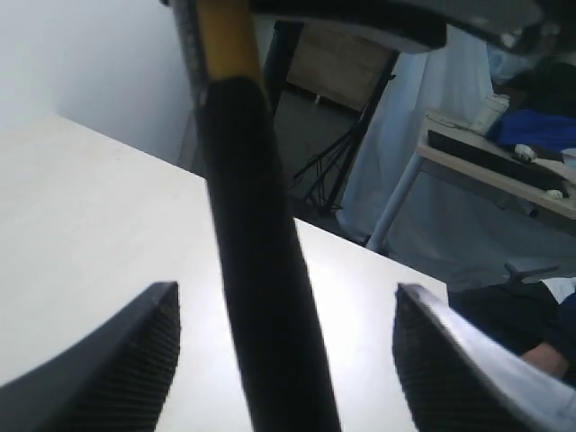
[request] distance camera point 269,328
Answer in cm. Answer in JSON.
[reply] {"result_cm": 7.6}
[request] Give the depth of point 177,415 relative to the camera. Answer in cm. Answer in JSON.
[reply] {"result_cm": 36.4}
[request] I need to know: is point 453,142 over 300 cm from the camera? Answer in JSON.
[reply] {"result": false}
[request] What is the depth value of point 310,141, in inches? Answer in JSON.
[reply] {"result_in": 123.8}
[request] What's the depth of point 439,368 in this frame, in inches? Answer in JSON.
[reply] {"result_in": 3.6}
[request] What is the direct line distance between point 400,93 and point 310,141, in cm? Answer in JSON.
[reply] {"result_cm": 131.0}
